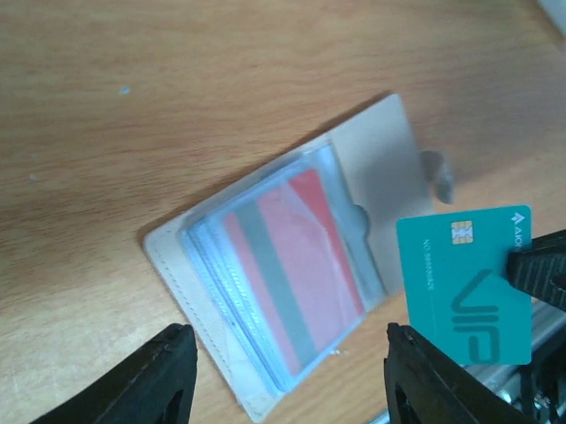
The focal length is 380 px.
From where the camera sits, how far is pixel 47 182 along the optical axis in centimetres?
13.0

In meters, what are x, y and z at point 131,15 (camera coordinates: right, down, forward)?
(-0.056, -0.073, 0.140)

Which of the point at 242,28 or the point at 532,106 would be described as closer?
the point at 242,28

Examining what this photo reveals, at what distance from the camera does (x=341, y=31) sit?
19.4 centimetres

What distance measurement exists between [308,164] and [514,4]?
9.18 inches

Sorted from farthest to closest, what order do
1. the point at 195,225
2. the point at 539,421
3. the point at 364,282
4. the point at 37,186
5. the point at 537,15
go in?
1. the point at 539,421
2. the point at 537,15
3. the point at 364,282
4. the point at 195,225
5. the point at 37,186

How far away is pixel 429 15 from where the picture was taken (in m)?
0.230

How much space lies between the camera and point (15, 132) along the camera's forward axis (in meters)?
0.124

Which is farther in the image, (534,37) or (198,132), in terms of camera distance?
(534,37)

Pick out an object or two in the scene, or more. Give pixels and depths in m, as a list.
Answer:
- wood-grain table (174, 77): 0.150 m
- red card (291, 263): 0.177 m
- thin teal card (465, 282): 0.169 m

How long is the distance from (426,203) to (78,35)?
8.11 inches

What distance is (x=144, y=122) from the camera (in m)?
0.145

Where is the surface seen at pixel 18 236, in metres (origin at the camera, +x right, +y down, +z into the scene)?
(-0.088, 0.008, 0.127)

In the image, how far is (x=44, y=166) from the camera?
0.129 m

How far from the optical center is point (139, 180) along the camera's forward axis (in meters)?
0.146

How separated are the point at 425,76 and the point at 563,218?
0.242m

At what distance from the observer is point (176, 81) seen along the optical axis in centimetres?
15.1

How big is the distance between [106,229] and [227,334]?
6.9cm
